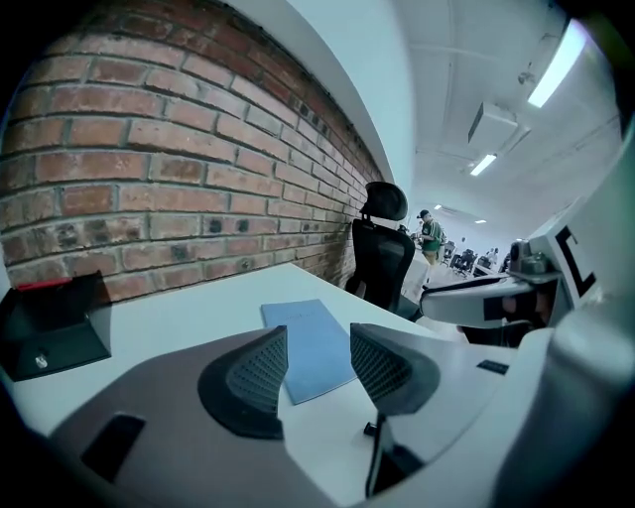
Query: Estimate the camera's range to pixel column 314, row 297. Answer in centimetres.
Result: 40.8 centimetres
Query: Estimate the camera's range to pixel column 448, row 197. Answer in centimetres.
Result: 334.1 centimetres
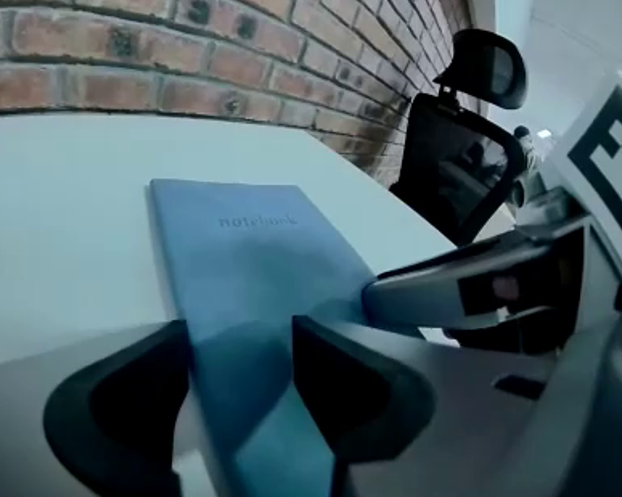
Query: Estimate the camera's range to pixel column 241, row 242. Answer in centimetres.
Result: 13.1 centimetres
Query: Estimate the camera's range to pixel column 317, row 229. Answer in centimetres.
Result: 16.3 centimetres
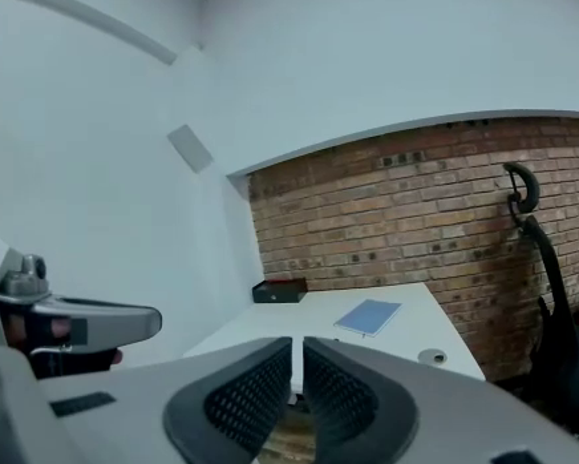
Query: Estimate the camera's range to pixel column 388, row 220. Answer in centimetres.
Result: 83.2 centimetres
Query: Estimate the camera's range to pixel column 227, row 157. Answer in centimetres.
Result: 95.8 centimetres
